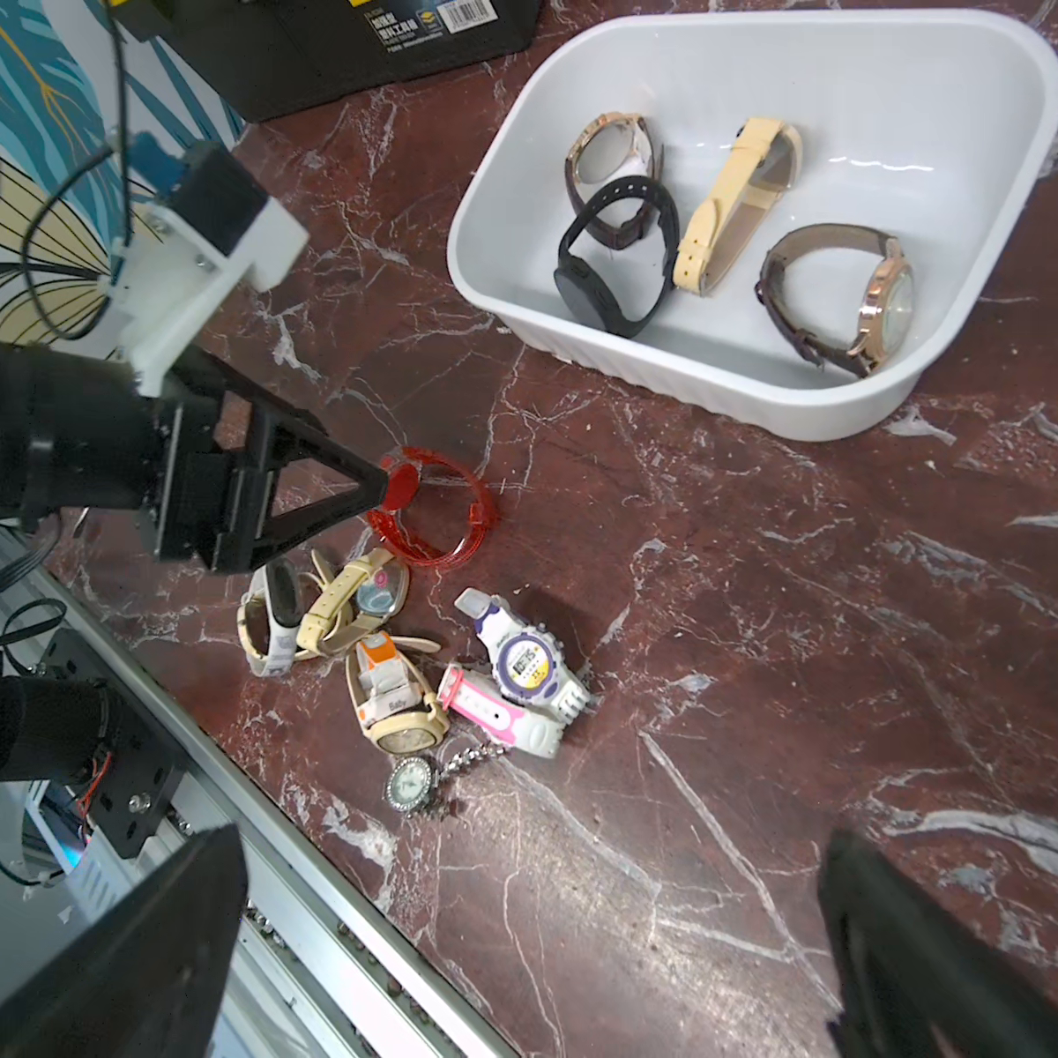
How broad is the brown watch at x=890, y=295?
[a] 13.8 centimetres
[b] 7.0 centimetres
[b] 7.0 centimetres
What's the camera depth reading for the brown watch at x=890, y=295?
[a] 24.1 centimetres
[b] 47.6 centimetres
[a] 24.1 centimetres
Estimate depth: the black watch at x=590, y=299.
[a] 110.9 centimetres
[b] 30.6 centimetres
[c] 72.2 centimetres
[d] 47.0 centimetres
[b] 30.6 centimetres
